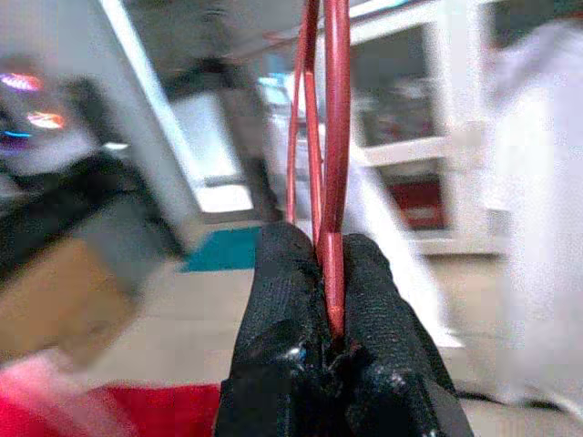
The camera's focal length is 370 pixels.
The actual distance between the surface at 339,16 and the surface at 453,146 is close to 1.12 m.
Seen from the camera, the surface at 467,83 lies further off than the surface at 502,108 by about 0.42 m.
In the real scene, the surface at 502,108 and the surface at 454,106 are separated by 0.50 m, point to point.
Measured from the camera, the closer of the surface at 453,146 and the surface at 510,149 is the surface at 510,149.
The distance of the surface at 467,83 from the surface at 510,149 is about 0.49 m.
